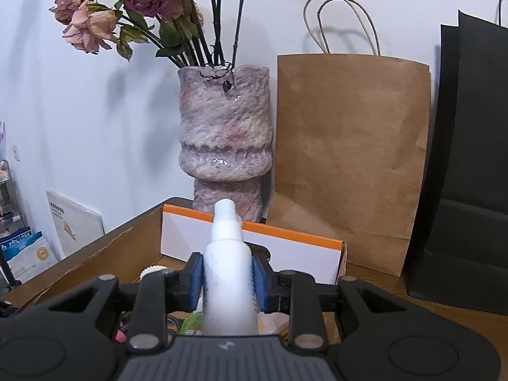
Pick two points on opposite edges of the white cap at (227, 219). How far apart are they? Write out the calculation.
Real span ≈ 1.4 cm
Edges: (213, 220), (239, 219)
Span in the image = √((239 − 213)² + (220 − 219)²) = 26 px
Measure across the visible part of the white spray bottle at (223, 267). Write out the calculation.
Real span ≈ 2.1 cm
Edges: (204, 267), (251, 267)
Span in the image = 251 − 204 = 47 px
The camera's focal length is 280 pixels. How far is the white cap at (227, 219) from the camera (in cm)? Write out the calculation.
Distance = focal length × real span / span in the image = 280 × 1.4 / 26 = 15.1 cm
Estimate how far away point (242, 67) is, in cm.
30.7
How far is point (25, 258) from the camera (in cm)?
102.9
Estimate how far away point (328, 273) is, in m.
0.272
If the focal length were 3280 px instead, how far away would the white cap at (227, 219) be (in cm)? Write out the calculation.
Distance = focal length × real span / span in the image = 3280 × 1.4 / 26 = 176.6 cm
